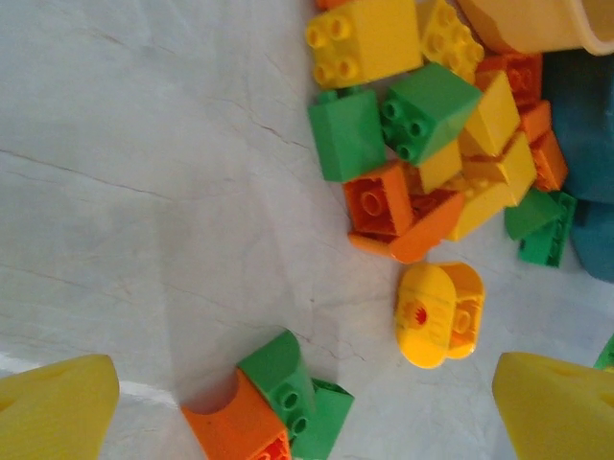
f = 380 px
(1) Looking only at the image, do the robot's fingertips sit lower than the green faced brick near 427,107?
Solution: yes
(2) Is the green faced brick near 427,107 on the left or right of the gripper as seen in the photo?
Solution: right
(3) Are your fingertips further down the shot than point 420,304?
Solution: yes
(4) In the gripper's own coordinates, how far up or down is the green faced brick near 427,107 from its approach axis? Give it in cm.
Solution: up by 4.7
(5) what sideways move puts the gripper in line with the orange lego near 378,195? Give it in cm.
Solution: right by 3.7
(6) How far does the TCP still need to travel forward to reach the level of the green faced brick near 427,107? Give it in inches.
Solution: 4.6
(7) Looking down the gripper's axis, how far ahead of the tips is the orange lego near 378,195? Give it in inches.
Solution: 4.2
